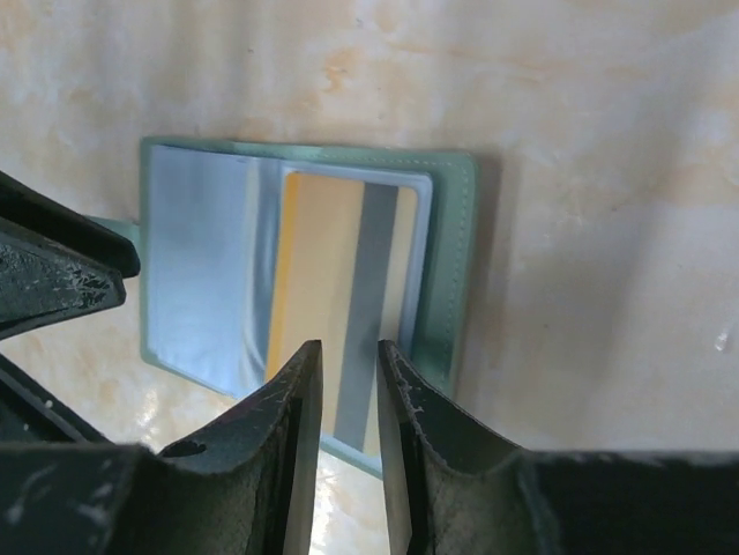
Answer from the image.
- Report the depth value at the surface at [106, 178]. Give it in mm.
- about 241 millimeters
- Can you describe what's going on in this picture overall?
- A green-edged holder with clear or pale blue sleeves lies open on a beige, marbled-looking surface, with a striped beige card on its right side. Dark gripper parts reach in from the left and bottom edges of the view.
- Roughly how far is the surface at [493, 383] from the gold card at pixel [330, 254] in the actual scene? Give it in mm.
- about 66 millimeters
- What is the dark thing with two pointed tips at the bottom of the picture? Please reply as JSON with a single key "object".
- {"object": "gripper fingers"}
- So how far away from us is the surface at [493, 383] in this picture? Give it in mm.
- about 153 millimeters
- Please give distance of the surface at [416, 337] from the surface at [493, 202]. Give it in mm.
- about 47 millimeters
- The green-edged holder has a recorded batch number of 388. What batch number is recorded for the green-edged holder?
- The recorded batch number for the green-edged holder is 388.
